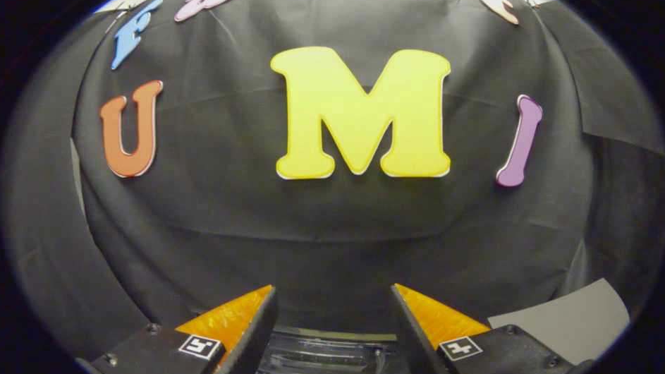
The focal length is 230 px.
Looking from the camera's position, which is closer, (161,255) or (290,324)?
(161,255)

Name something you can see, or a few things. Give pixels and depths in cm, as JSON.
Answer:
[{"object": "black cloth wall", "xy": [332, 248], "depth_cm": 54.0}]

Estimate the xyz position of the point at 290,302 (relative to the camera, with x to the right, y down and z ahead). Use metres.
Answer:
(-0.133, 0.401, 0.618)

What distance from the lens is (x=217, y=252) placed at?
1.848 feet

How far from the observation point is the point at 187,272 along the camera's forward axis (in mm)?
602

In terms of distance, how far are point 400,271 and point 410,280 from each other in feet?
0.199

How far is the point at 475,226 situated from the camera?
542mm

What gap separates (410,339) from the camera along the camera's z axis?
8.6 cm

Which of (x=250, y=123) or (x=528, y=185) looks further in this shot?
(x=528, y=185)

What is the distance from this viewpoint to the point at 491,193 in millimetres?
511

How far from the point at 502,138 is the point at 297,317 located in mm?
857

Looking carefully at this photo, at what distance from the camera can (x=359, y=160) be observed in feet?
1.496

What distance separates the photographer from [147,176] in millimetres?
494

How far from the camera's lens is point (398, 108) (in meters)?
0.422

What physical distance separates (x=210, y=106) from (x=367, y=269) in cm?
59.9

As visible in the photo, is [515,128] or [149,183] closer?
[515,128]

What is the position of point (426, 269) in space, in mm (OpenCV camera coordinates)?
(265, 263, 574)

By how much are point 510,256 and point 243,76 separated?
952 mm
